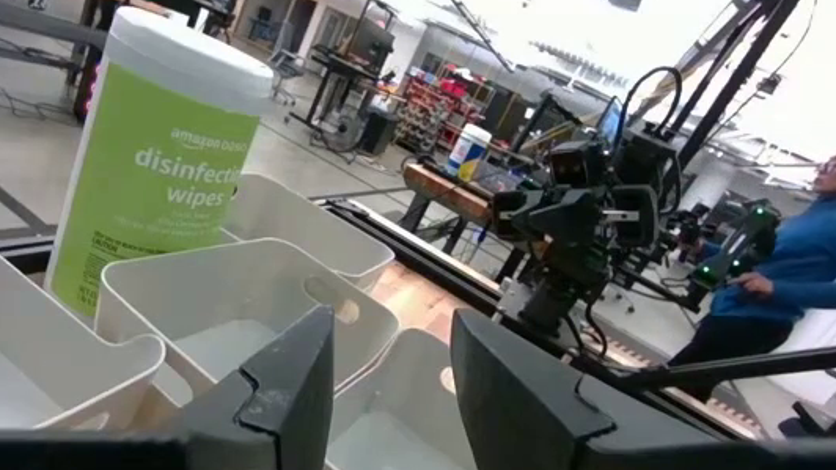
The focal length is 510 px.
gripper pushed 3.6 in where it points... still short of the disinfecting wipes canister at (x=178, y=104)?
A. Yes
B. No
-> A
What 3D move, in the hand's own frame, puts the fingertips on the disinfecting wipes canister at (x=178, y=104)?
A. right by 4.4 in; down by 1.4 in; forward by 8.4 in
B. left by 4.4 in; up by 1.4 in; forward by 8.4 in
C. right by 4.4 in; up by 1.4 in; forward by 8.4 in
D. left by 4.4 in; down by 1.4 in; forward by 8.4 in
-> B
